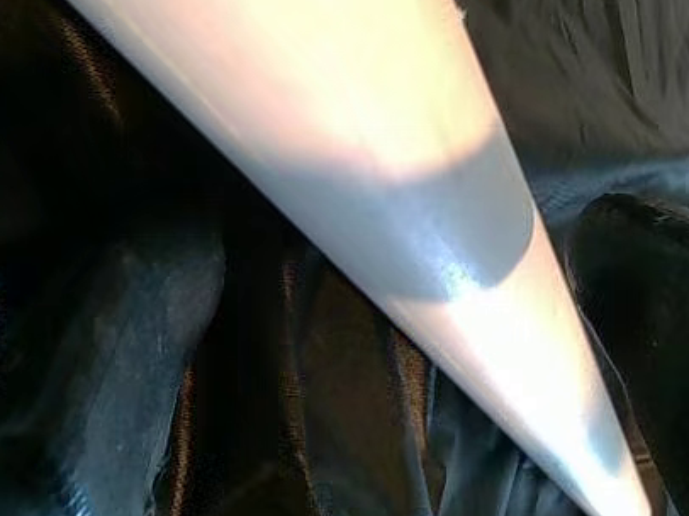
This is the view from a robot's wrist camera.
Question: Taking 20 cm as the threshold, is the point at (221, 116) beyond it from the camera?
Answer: no

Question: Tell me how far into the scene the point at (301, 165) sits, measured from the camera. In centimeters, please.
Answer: 8 cm

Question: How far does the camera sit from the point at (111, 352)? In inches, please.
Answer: 3 in

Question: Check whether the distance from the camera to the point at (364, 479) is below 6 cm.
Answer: no

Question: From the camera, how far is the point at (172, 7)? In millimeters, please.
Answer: 63 mm

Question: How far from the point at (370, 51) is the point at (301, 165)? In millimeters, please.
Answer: 15 mm

